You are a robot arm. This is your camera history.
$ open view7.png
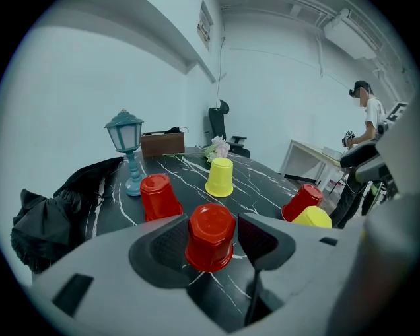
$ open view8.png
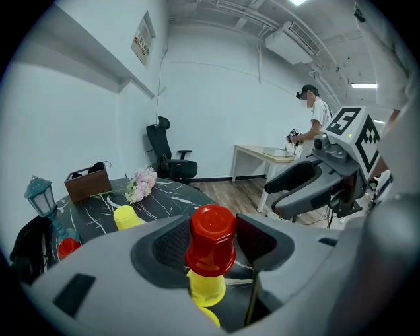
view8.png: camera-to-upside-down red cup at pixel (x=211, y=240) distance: 0.08 m
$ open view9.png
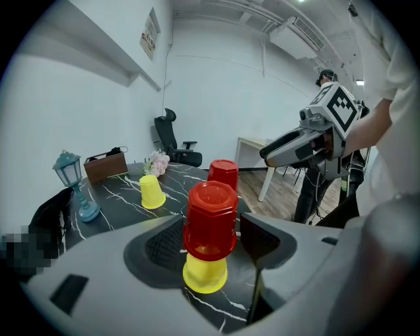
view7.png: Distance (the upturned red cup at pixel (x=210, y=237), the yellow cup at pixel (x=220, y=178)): 0.15 m
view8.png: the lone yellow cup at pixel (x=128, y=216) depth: 0.16 m
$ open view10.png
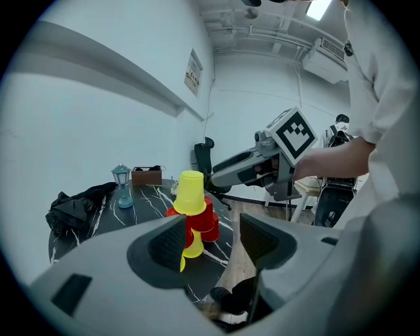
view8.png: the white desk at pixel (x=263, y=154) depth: 1.11 m
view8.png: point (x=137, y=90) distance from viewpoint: 0.74 m
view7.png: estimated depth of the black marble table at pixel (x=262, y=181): 0.30 m
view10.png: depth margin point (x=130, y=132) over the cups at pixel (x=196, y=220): 0.40 m
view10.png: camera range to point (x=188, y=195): 0.19 m
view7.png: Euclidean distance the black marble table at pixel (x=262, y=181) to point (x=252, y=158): 1.52 m
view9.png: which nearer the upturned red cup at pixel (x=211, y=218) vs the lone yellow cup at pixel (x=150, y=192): the upturned red cup
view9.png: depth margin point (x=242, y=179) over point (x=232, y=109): 0.29 m
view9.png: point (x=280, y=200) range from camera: 1.34 m
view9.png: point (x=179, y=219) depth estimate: 0.08 m
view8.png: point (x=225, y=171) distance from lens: 1.94 m
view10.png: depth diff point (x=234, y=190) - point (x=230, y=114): 0.25 m
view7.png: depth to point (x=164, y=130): 0.74 m
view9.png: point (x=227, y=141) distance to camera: 1.80 m
